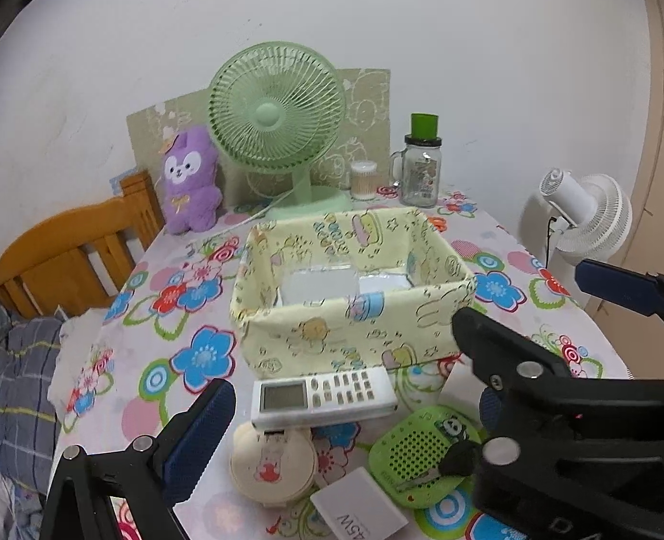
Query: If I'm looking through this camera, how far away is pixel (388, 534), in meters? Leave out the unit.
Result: 0.127
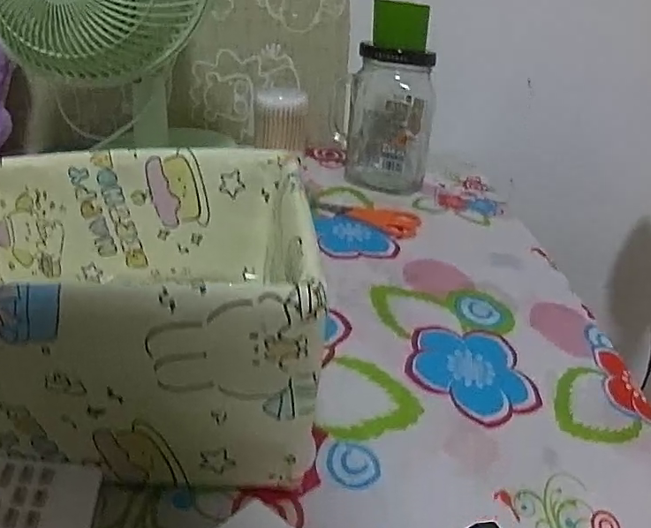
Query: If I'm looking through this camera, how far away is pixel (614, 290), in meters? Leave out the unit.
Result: 0.781
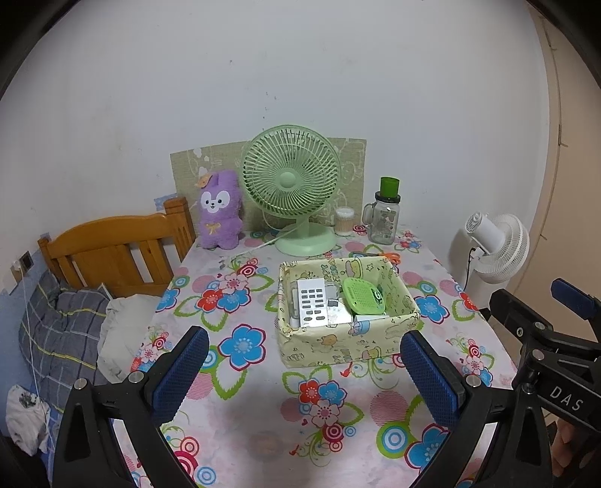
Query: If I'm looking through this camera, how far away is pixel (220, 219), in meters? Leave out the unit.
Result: 0.596
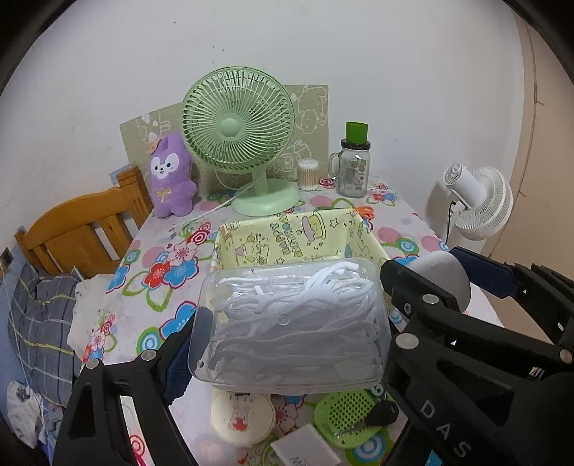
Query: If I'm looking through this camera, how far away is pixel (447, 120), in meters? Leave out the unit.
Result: 0.531
